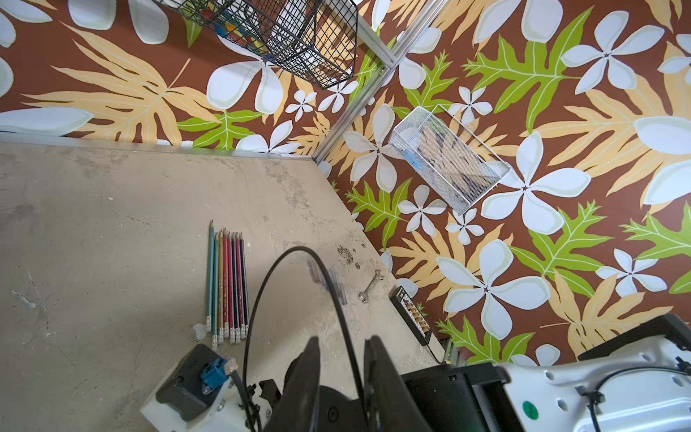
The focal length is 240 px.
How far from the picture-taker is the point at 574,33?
1.762 feet

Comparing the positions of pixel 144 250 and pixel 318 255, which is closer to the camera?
pixel 144 250

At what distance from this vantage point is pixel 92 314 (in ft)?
0.907

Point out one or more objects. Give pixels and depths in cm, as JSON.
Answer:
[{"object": "coloured pencils", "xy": [226, 284], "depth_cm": 39.6}, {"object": "wrench", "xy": [371, 286], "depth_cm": 66.1}]

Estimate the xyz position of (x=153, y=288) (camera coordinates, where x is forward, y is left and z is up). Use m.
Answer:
(0.330, 0.261, -0.092)

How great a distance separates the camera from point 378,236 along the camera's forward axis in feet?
2.823

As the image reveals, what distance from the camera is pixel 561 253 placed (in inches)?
23.50

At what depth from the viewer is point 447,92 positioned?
0.686 metres

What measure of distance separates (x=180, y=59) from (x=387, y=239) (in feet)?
2.262

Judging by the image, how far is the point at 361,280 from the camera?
64.9 cm

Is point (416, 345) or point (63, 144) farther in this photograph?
point (416, 345)

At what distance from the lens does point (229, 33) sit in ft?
0.951

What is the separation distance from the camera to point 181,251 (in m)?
0.383

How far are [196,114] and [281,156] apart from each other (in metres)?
0.283

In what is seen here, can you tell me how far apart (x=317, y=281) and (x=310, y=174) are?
1.219 ft

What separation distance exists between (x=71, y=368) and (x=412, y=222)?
0.744m

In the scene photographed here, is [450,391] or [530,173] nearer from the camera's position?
[450,391]

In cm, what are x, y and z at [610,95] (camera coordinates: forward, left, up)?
(51.9, -56.5, 24.0)
